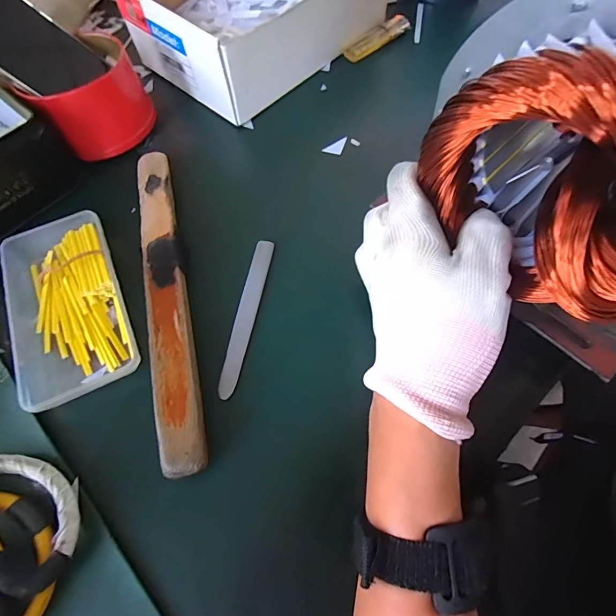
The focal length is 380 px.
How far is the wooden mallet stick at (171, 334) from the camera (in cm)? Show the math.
Endpoints: (152, 151), (186, 477)
Physical size ≈ 25.4 cm
Apparent size = √((186 - 152)² + (477 - 151)²) = 328 px
Depth = focal length × physical size / apparent size = 380 × 25.4 / 328 = 29.4 cm
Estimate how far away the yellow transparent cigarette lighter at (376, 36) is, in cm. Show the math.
Endpoints: (345, 58), (407, 19)
Physical size ≈ 8.3 cm
Apparent size = √((407 - 345)² + (58 - 19)²) = 73 px
Depth = focal length × physical size / apparent size = 380 × 8.3 / 73 = 43.2 cm
